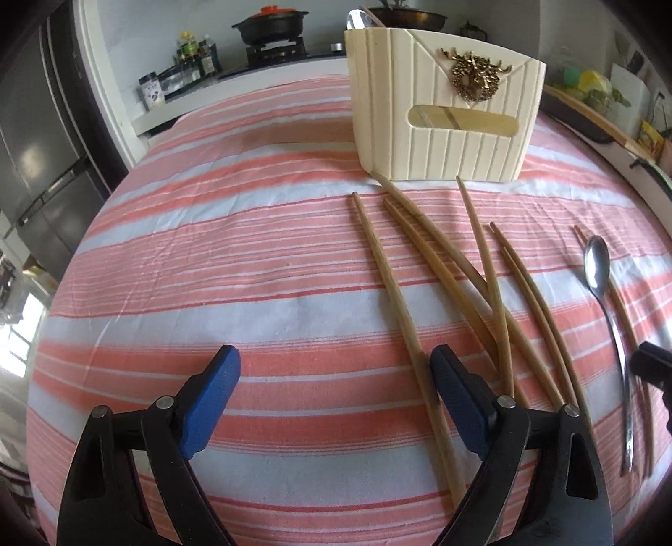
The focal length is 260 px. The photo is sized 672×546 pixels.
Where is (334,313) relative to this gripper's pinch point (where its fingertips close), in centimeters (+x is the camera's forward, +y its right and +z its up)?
(-0.1, 0.1, 1.7)

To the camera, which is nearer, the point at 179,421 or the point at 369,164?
the point at 179,421

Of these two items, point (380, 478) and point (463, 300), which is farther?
point (463, 300)

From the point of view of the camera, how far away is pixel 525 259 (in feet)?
0.448

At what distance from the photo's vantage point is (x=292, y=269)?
0.487 ft

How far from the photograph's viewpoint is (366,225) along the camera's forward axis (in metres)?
0.162

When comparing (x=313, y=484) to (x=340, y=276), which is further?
(x=340, y=276)

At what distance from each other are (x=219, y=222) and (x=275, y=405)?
0.140 metres

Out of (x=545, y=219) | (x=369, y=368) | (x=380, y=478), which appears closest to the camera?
(x=380, y=478)

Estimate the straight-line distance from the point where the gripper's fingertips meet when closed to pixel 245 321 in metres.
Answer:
0.048

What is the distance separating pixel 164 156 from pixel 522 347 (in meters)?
0.464

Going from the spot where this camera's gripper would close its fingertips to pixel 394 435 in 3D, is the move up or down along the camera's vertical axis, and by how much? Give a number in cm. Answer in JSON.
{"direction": "down", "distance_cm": 3.1}

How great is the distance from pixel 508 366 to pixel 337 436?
81 millimetres

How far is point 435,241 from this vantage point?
5.90 inches

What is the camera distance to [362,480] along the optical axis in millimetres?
82

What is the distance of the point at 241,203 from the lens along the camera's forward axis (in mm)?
192

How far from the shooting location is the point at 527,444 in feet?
0.152

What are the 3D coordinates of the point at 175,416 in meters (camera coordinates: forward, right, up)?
(0.062, -0.050, -0.044)

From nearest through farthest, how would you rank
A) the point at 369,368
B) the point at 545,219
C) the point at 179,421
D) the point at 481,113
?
the point at 179,421 → the point at 369,368 → the point at 481,113 → the point at 545,219

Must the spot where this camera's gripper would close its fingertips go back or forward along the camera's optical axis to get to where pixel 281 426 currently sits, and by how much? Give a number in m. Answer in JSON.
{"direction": "back", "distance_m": 0.032}

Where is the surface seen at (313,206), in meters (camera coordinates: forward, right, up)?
(0.180, -0.014, 0.051)

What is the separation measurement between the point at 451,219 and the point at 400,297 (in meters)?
0.075

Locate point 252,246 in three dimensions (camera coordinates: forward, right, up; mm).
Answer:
(163, -53, 20)

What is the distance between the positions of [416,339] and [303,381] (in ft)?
0.184

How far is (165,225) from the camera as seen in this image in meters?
0.192

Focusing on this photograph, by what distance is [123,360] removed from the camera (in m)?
0.120

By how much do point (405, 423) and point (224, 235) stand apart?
0.162 meters
